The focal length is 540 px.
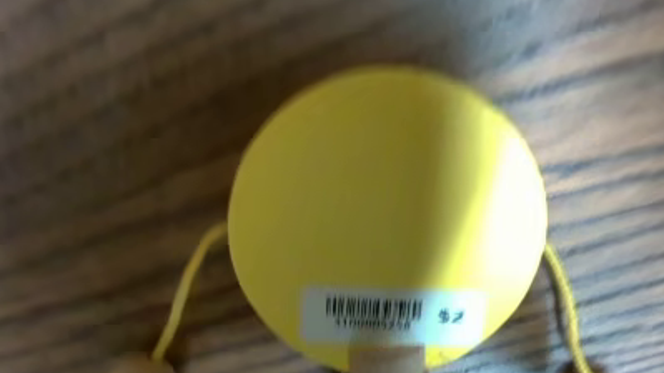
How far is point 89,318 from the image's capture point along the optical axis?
10.2cm

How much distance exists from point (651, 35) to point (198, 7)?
0.231 feet

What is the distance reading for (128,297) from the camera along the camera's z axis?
10.0 cm

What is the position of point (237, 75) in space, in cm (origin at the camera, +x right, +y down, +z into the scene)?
(-1.5, -1.7, 8.8)

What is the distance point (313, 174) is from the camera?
8.2 centimetres

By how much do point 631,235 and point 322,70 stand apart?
0.061m

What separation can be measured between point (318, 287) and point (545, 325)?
0.045 m

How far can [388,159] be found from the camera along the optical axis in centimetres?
8.0

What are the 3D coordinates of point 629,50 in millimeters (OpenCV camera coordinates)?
(48, -22, 83)

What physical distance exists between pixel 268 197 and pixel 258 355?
0.036 meters

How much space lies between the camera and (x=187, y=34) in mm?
87

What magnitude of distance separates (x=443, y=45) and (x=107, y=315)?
0.249 feet

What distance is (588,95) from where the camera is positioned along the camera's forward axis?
0.085 m

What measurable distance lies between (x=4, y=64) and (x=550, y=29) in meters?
0.085

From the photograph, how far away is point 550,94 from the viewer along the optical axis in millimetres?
86

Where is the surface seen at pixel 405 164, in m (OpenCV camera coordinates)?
(0.011, -0.003, 0.080)

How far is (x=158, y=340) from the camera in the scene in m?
0.102

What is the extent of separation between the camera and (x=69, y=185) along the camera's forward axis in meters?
0.095

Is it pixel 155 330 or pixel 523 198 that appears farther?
pixel 155 330
